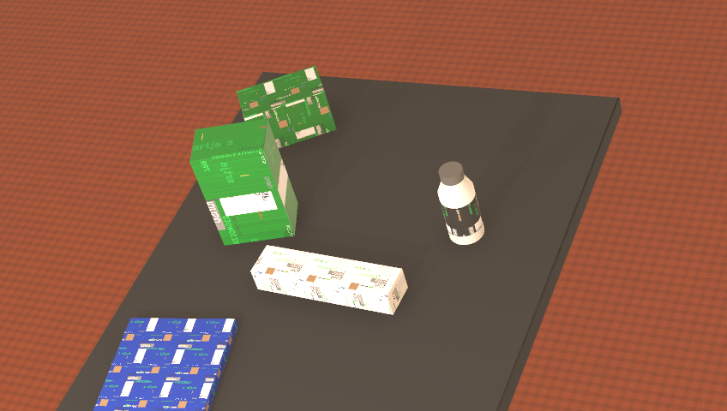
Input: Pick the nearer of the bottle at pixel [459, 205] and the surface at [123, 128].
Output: The nearer one is the bottle at pixel [459, 205].
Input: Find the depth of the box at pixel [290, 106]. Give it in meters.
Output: Around 2.16 m.
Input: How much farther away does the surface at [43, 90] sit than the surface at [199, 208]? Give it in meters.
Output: About 1.45 m.
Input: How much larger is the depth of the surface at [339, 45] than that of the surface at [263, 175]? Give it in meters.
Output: The surface at [339, 45] is farther by 1.47 m.
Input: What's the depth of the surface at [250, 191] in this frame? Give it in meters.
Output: It's about 2.01 m away.
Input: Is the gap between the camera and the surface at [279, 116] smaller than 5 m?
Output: yep
